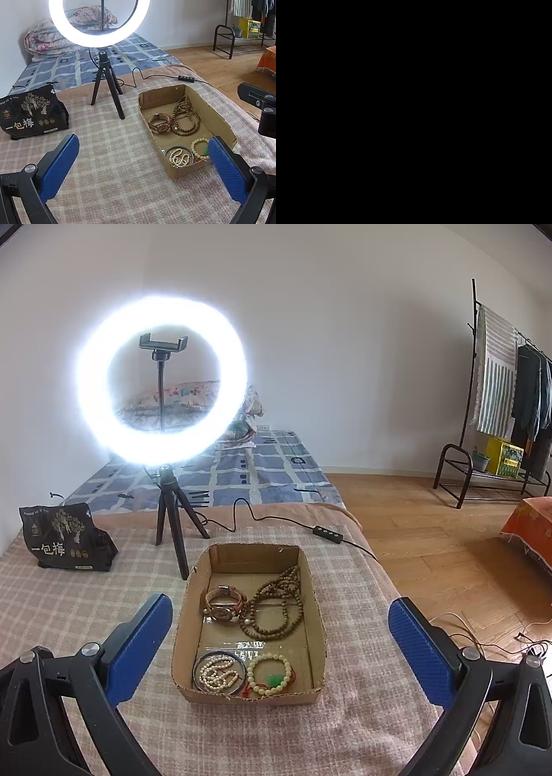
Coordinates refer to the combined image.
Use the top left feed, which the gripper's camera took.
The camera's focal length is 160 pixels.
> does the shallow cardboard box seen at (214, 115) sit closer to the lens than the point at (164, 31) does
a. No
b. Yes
b. Yes
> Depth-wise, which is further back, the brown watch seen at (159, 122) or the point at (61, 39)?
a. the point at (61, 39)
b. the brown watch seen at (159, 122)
a. the point at (61, 39)
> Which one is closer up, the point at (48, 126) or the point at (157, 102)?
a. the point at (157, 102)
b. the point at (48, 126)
b. the point at (48, 126)
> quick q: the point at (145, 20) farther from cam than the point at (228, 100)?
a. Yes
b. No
a. Yes
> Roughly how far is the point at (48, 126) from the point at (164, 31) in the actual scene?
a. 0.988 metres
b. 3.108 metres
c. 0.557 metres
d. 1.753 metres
d. 1.753 metres
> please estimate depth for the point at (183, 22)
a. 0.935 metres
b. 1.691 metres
b. 1.691 metres
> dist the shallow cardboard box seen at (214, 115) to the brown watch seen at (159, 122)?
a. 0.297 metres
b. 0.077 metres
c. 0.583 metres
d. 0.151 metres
d. 0.151 metres
